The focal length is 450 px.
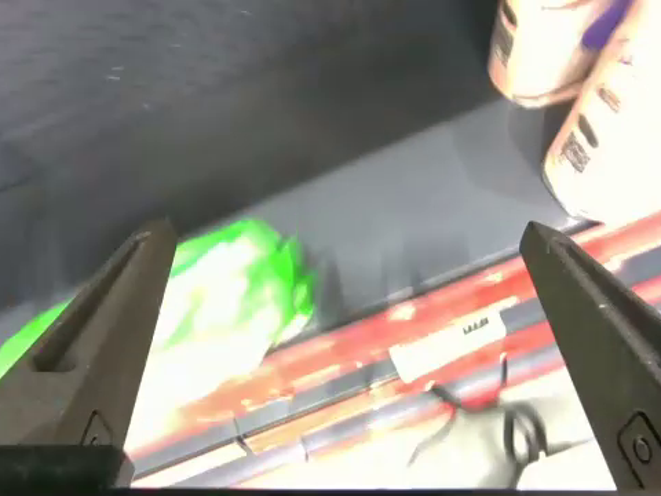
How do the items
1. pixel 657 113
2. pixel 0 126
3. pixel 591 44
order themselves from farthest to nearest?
pixel 0 126, pixel 591 44, pixel 657 113

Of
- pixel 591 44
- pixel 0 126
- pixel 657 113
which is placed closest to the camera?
pixel 657 113

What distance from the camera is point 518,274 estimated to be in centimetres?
35.9

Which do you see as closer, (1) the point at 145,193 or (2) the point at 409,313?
(2) the point at 409,313

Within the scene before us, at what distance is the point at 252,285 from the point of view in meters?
0.285

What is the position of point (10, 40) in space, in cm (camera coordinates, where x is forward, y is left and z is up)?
(38.3, 27.4, 17.8)

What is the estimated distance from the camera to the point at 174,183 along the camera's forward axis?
18.03 inches

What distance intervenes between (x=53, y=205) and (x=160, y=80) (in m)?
0.178

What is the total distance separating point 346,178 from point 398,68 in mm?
133

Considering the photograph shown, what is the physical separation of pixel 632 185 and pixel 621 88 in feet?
0.260

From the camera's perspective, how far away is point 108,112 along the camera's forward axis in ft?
1.498

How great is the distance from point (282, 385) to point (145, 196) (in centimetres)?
23.9

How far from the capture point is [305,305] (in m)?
0.370

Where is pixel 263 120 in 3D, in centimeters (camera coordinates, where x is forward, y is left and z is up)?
(46.8, 6.8, 13.1)

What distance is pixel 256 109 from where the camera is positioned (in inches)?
18.71

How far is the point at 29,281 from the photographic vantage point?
0.442m

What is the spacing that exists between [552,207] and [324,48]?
275 mm

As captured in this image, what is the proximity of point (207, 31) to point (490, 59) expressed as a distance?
264mm

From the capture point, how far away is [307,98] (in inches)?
18.39

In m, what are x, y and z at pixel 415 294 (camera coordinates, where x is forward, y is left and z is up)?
(0.362, -0.067, -0.037)

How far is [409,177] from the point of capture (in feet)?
1.341

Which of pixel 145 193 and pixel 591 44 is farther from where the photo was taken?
pixel 145 193
